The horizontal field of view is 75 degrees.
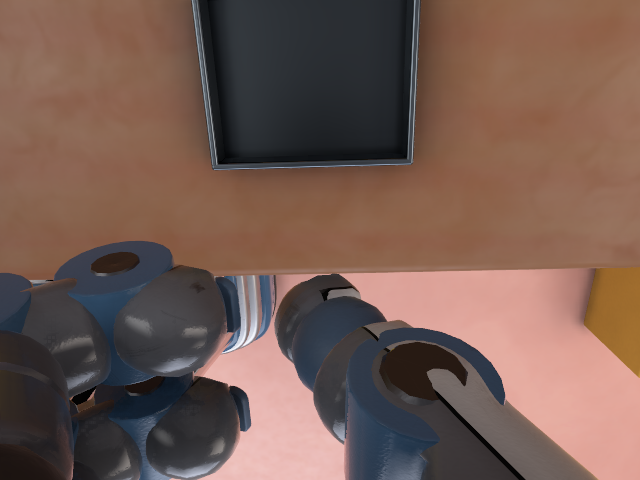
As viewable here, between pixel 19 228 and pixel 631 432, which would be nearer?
pixel 19 228

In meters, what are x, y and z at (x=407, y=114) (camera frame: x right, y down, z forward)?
(0.055, -0.078, 0.261)

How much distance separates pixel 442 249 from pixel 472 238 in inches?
0.93

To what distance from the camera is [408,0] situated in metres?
0.249

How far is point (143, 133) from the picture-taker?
0.292 meters

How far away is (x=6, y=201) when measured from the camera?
312 mm

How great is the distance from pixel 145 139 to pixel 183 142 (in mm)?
27

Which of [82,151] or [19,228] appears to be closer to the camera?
[82,151]

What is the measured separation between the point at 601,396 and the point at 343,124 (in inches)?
59.71

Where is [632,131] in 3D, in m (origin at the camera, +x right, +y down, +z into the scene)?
(0.214, -0.074, 0.286)

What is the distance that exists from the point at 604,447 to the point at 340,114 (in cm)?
170.0

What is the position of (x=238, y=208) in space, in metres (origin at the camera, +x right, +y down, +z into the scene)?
(-0.061, -0.023, 0.311)

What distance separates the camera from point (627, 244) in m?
0.316

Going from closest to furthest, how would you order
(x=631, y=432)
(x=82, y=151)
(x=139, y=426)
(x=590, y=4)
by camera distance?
(x=139, y=426) → (x=590, y=4) → (x=82, y=151) → (x=631, y=432)

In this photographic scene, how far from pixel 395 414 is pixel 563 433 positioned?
1696 millimetres

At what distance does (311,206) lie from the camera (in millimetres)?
309

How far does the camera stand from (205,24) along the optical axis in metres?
0.251

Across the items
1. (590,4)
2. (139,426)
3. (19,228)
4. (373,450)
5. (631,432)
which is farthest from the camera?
(631,432)

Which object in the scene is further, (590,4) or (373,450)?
(590,4)

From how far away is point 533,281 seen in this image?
121.1 cm

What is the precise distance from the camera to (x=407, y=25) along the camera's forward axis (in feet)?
0.834

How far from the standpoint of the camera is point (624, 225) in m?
0.310

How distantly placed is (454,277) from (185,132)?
1.055m
